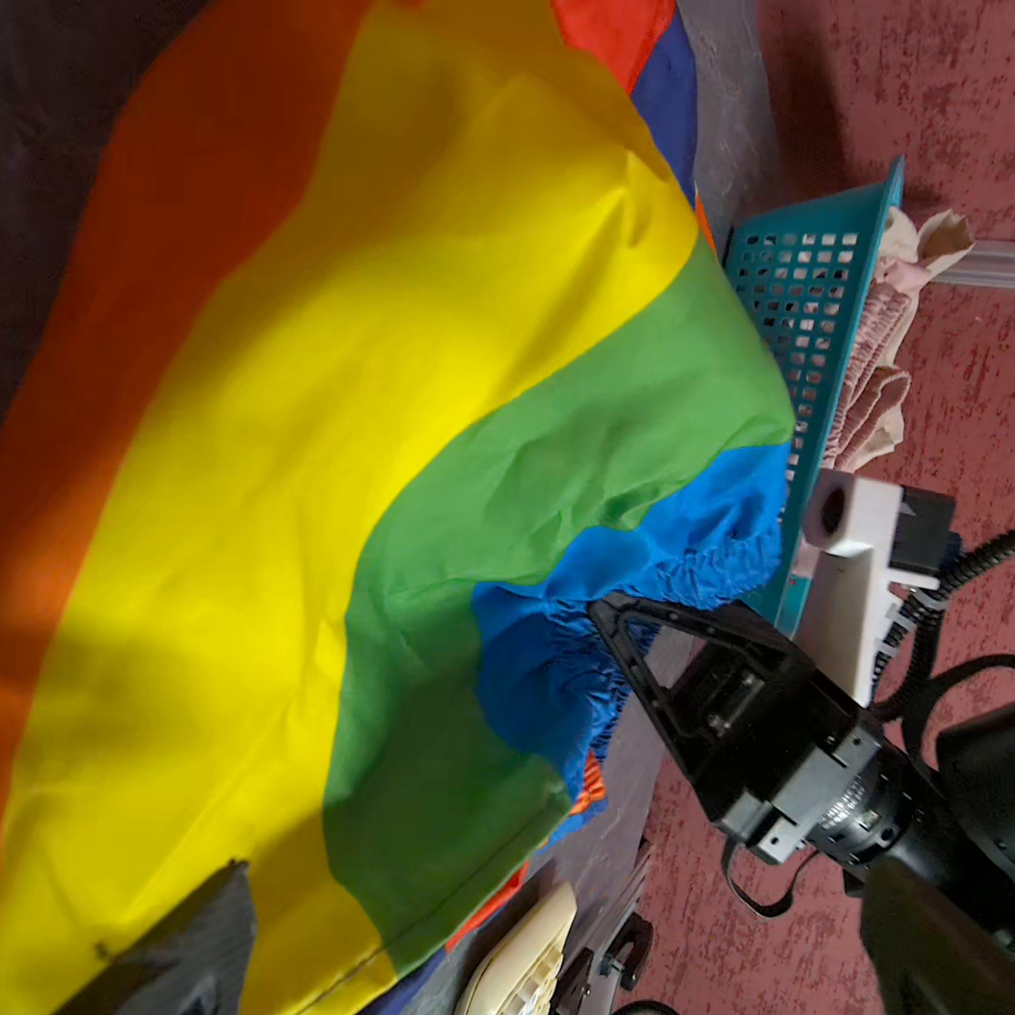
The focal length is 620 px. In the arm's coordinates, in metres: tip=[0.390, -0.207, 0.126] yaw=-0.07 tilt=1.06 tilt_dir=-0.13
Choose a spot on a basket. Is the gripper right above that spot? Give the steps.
Basket: pixel (799, 264)
Spot straight below the gripper: (225, 713)
Gap right in the image: about 0.433 m
Gap up in the image: about 0.036 m
Image right, in the arm's axes = (cos(yaw), sin(yaw)) = (cos(-0.07), sin(-0.07)) = (0.998, -0.070)
Image up, in the arm's axes = (-sin(yaw), cos(yaw)) = (0.070, 0.998)
Move = gap right * image right + gap up * image up = 0.433 * (0.998, -0.070) + 0.036 * (0.070, 0.998) = (0.435, 0.006) m
Goal = tip + move = (0.390, -0.207) + (0.435, 0.006) = (0.825, -0.201) m
Distance to move = sqrt(0.435^2 + 0.006^2) = 0.435 m
Lined up (within 0.02 m)? 0.435 >= 0.02, so no
